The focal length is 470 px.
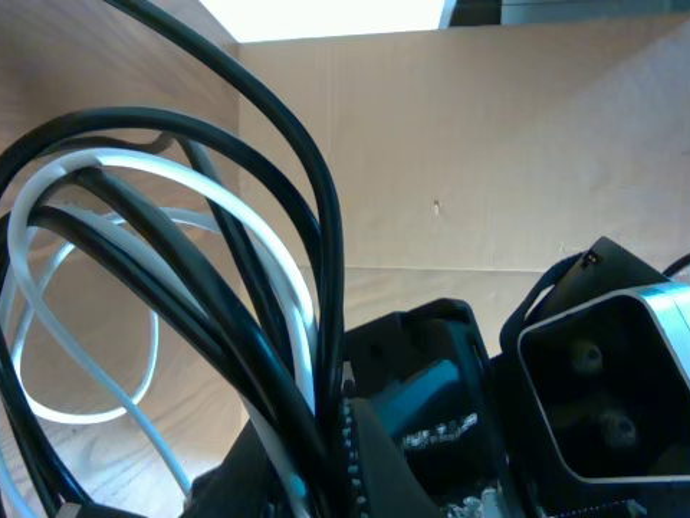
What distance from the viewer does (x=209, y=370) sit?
0.76 metres

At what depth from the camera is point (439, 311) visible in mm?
162

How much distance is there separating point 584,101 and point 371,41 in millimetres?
366

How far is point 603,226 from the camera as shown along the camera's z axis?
31.48 inches

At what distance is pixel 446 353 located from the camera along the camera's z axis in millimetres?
151

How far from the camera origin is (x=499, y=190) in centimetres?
81.5

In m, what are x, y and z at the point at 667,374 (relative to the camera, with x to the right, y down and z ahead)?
(0.075, 0.027, 0.113)

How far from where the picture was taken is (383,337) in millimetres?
168

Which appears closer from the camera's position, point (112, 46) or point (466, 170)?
point (112, 46)

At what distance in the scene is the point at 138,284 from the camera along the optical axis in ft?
0.27

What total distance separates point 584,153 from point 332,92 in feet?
1.43

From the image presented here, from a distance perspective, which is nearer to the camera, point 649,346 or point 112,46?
point 649,346

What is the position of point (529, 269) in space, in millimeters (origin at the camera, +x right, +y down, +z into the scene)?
(317, 19, 825)

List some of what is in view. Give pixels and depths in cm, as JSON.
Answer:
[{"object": "cardboard wall", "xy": [502, 144], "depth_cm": 80.5}]

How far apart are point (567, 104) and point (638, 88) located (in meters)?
0.11

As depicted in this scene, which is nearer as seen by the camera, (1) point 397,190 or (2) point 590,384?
(2) point 590,384

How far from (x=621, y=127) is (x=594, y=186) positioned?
0.330 feet

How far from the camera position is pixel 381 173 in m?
0.84
